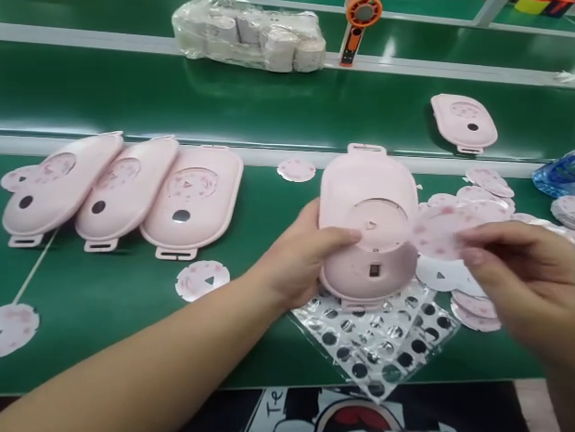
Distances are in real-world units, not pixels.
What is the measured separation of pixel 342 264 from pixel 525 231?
0.430ft

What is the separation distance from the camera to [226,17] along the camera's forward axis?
1.491 ft

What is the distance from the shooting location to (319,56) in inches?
18.84

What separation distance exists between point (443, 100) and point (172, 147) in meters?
0.46

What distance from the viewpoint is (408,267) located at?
265 millimetres

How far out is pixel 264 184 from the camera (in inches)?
14.69

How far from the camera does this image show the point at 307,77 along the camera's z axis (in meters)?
0.54

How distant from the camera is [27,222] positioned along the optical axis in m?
0.31

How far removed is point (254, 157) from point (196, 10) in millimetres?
359

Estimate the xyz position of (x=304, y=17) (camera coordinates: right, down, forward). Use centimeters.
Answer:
(3.1, -48.2, 47.4)

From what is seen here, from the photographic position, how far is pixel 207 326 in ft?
0.72

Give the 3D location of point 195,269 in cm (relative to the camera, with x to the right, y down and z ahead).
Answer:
(-9.3, 7.0, 31.7)

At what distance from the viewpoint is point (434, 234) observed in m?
0.20

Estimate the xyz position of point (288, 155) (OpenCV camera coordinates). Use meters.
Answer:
(0.003, -0.114, 0.400)

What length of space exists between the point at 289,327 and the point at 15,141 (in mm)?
461

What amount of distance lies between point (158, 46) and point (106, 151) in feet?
1.14

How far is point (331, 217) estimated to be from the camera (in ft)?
0.81
